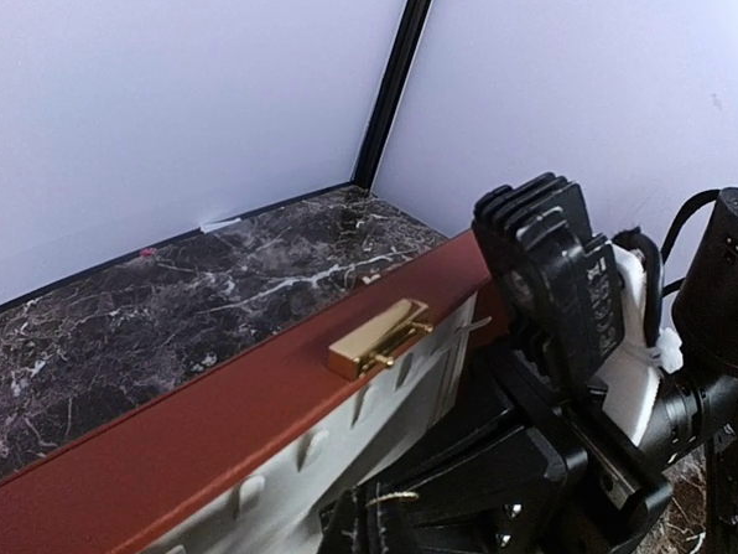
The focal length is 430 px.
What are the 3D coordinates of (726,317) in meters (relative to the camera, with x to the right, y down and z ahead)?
(0.134, 0.015, 0.120)

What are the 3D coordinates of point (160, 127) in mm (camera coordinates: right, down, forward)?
(-228, -165, 408)

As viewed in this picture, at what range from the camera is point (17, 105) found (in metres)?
0.259

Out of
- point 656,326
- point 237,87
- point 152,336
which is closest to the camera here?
point 656,326

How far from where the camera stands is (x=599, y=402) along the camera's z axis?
129 mm

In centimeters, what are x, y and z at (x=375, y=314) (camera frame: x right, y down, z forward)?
(0.2, 1.0, 11.7)

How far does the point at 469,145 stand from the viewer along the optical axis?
690 mm

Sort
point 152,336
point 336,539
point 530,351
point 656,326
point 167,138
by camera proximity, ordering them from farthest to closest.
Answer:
point 167,138 → point 152,336 → point 530,351 → point 656,326 → point 336,539

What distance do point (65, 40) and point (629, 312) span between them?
43.1 centimetres

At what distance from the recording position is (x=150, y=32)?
1.088ft

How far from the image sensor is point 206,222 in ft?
1.790

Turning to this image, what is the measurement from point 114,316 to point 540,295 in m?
0.386

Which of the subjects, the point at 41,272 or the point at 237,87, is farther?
the point at 237,87

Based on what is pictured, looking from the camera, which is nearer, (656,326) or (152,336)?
(656,326)

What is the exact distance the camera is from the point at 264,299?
0.441 metres

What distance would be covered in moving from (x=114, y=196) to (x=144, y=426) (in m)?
0.420

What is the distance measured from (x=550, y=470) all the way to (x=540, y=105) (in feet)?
2.050

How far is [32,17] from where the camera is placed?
0.227 meters

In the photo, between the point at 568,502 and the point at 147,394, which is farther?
the point at 147,394

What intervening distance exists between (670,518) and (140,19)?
738 mm

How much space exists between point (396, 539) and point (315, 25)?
23.24 inches

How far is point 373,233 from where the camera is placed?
62.2 cm

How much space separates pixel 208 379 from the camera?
8.8 cm
